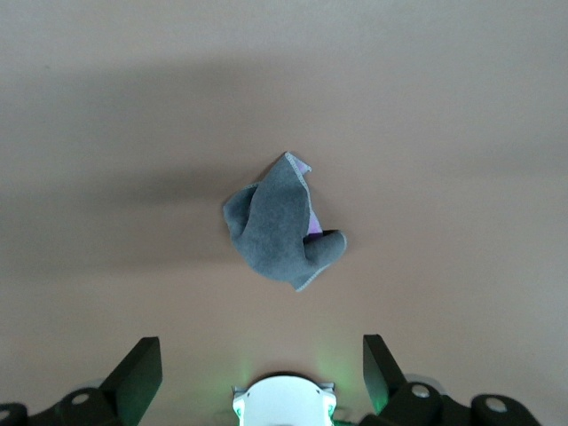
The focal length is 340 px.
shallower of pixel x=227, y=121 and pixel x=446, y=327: Pixel x=227, y=121
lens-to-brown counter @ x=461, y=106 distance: 37.8cm
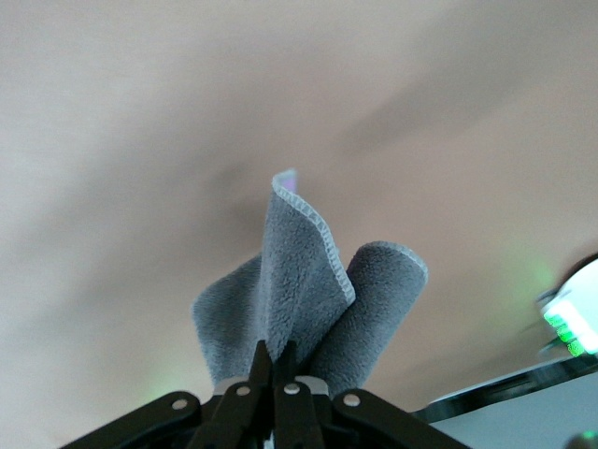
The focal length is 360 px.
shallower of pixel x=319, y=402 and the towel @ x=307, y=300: Pixel x=319, y=402
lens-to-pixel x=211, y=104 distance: 36.9cm
